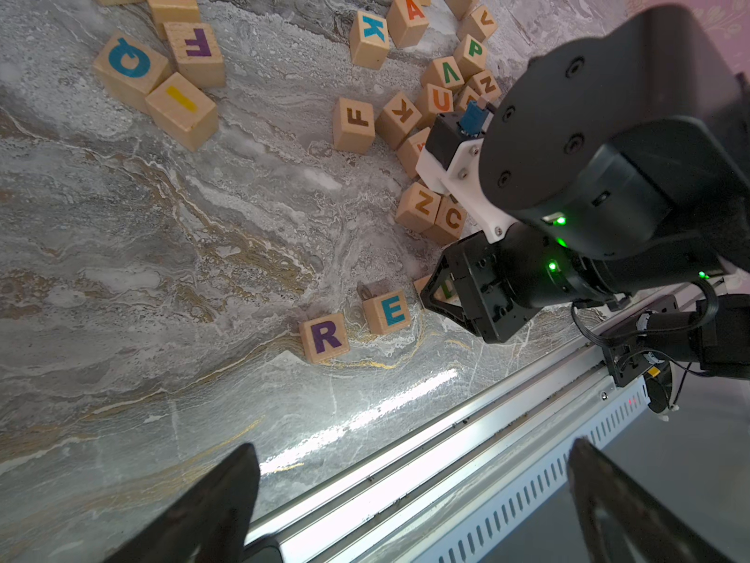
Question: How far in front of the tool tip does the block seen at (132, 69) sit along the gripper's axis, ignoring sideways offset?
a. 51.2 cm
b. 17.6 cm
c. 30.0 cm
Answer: b. 17.6 cm

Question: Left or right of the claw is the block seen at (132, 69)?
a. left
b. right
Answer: a. left

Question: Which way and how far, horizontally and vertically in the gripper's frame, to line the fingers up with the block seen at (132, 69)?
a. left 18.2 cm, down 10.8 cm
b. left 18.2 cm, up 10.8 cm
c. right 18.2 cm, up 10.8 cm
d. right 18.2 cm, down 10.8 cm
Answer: b. left 18.2 cm, up 10.8 cm

